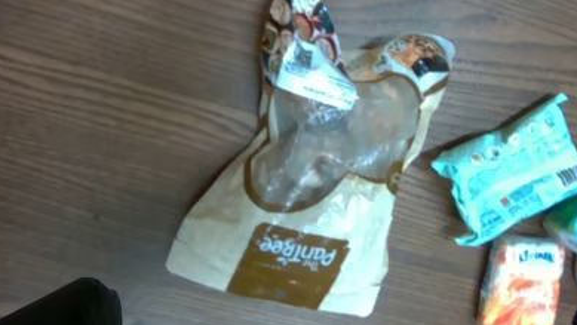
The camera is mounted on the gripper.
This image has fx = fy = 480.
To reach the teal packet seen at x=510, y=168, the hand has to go right.
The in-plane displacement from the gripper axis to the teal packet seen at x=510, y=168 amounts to 122 mm to the right and 102 mm down.
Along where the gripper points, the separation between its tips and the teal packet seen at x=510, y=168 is 235 mm.
